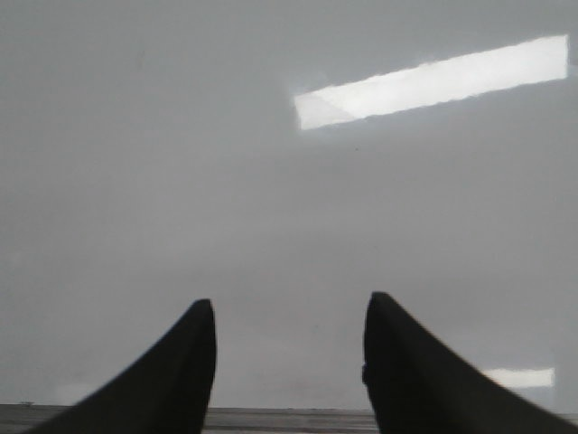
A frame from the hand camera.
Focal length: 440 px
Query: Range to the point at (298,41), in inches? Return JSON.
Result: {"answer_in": 11.4}
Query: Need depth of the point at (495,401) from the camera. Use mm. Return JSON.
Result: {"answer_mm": 69}
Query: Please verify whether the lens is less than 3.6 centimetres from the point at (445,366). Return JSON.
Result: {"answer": false}
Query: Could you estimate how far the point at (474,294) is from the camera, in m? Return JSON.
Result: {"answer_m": 0.246}
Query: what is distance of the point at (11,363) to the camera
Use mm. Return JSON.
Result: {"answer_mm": 298}
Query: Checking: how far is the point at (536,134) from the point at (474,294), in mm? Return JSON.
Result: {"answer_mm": 96}
